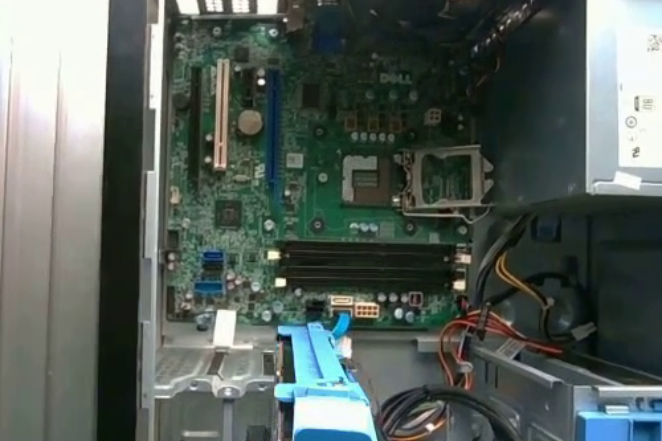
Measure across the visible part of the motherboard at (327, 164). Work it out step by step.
Physical size ~ 22.3 cm
Edge pixels: (325, 319), (329, 42)
Apparent size = sqrt((329 - 325)**2 + (319 - 42)**2) = 277 px
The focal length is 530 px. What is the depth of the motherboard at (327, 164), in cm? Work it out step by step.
Distance = focal length * physical size / apparent size = 530 * 22.3 / 277 = 42.7 cm
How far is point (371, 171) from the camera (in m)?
0.424
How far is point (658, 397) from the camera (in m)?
0.282
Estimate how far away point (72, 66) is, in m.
0.434
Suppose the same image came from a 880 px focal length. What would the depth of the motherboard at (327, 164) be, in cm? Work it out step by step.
Distance = focal length * physical size / apparent size = 880 * 22.3 / 277 = 70.8 cm
